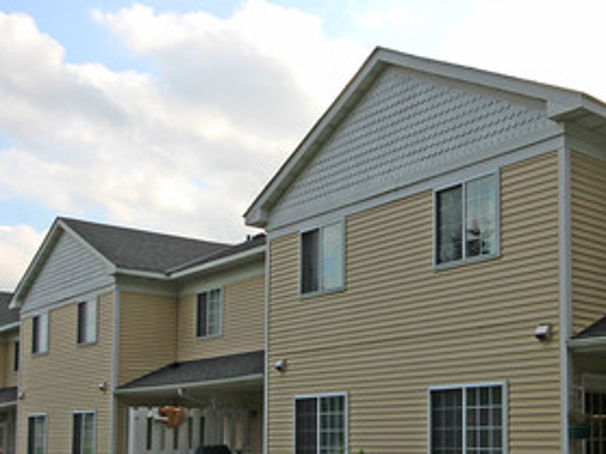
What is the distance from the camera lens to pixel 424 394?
14332 millimetres

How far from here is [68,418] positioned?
2669cm

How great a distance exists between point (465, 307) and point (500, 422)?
1.77 metres

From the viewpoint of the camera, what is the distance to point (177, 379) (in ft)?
74.2

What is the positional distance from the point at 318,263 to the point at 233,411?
5.81m

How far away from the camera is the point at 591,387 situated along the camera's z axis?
1236 cm

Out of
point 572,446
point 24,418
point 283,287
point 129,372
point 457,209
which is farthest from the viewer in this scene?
point 24,418

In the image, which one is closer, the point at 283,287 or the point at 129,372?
the point at 283,287

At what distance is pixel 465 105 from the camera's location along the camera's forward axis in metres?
14.3

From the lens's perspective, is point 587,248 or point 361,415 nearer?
point 587,248

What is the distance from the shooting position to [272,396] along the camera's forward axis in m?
18.3

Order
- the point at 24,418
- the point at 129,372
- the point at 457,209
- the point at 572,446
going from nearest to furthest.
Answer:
the point at 572,446, the point at 457,209, the point at 129,372, the point at 24,418

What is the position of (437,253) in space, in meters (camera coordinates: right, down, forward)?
(2.05, 0.40, 14.49)

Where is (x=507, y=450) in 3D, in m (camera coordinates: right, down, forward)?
(2.73, 3.02, 12.63)

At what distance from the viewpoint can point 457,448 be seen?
13.6m

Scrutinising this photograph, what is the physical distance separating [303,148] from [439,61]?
4.00 m

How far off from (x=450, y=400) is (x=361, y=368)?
2.36 meters

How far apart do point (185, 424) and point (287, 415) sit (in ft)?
14.3

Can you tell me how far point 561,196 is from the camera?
12226mm

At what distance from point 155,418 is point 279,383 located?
3.82 metres

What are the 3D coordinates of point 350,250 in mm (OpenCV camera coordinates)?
(832, 412, 16528)

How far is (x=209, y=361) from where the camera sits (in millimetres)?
23174

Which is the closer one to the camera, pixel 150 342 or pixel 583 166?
pixel 583 166
